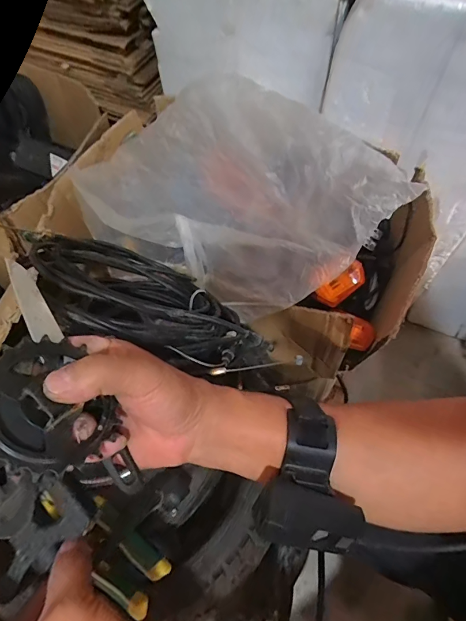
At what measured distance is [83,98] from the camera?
2.422ft

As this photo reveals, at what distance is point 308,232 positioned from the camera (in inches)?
18.75

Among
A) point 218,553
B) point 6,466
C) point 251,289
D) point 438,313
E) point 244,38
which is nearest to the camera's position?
point 6,466

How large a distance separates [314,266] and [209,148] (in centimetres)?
23.1

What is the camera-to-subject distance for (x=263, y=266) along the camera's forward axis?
45.8 centimetres

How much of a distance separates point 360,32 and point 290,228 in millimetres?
246

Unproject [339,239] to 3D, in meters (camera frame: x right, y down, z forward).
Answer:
(0.127, -0.084, 0.449)

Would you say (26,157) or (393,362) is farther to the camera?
(393,362)

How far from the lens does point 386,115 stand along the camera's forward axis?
550 mm

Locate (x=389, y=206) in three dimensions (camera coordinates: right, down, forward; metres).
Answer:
(0.181, -0.121, 0.440)

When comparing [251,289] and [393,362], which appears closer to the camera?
[251,289]

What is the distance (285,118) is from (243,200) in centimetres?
11.4

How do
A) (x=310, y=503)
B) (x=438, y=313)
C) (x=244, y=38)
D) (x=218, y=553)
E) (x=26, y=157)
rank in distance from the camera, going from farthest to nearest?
(x=438, y=313) > (x=26, y=157) > (x=244, y=38) > (x=218, y=553) > (x=310, y=503)

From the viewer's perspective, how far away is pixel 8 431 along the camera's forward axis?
214 mm

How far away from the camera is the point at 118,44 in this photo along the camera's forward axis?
0.62m

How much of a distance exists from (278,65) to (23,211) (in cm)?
43.8

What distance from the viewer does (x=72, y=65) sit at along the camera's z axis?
70.0 centimetres

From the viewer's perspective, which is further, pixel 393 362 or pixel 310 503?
pixel 393 362

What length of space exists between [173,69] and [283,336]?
46.5 cm

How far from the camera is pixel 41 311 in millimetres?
259

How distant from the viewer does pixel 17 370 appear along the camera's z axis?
234 millimetres

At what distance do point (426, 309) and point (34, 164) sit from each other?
0.89 metres

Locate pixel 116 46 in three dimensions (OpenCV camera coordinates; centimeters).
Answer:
(-19.5, -44.3, 63.6)
